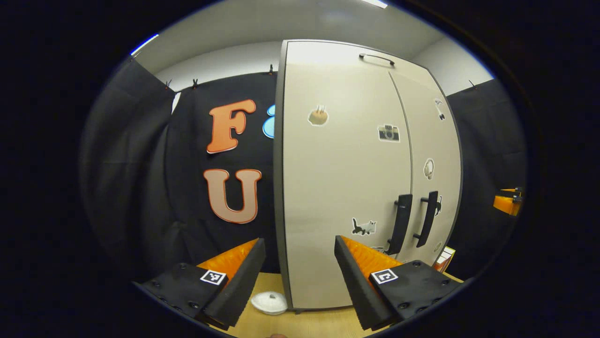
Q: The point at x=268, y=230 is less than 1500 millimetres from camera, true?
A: Yes
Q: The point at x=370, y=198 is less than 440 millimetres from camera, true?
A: Yes
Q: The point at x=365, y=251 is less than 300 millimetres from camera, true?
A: Yes
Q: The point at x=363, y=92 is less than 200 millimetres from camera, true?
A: No
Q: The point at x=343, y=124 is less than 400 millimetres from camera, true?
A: Yes
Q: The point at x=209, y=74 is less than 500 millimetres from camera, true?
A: No
